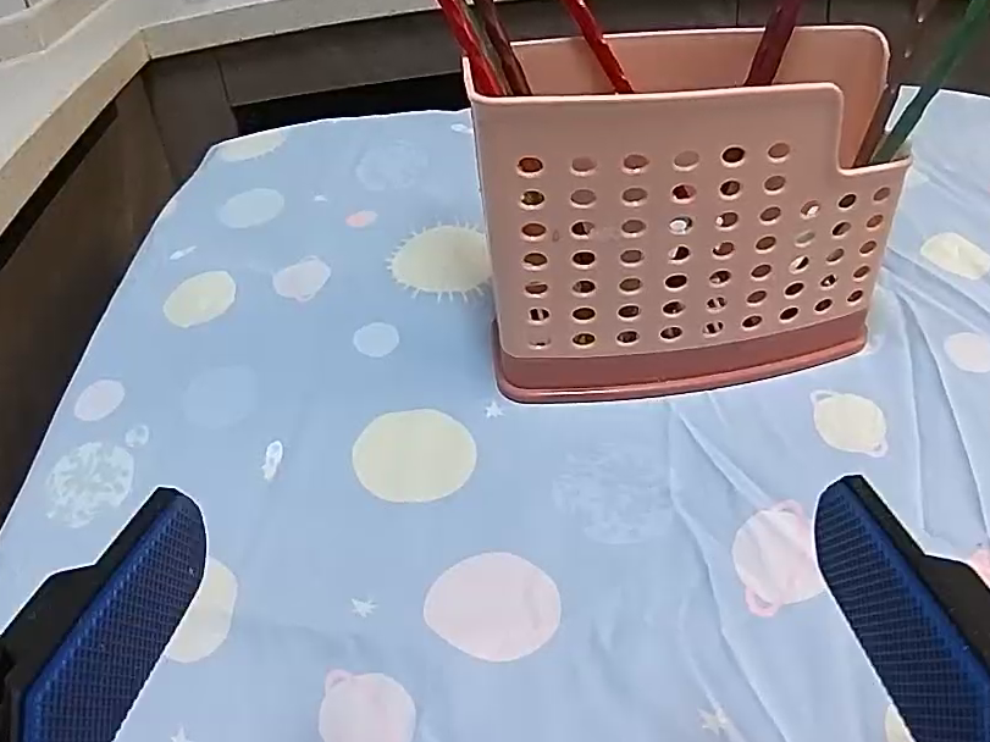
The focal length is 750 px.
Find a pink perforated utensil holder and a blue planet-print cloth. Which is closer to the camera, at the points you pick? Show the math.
Pink perforated utensil holder: at (681, 237), depth ≈ 28.9 cm
Blue planet-print cloth: at (512, 721), depth ≈ 21.8 cm
Comparison: 21.8 < 28.9
Closer: blue planet-print cloth
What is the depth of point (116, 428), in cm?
33.7
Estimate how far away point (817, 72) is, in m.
0.317
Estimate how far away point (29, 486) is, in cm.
30.7
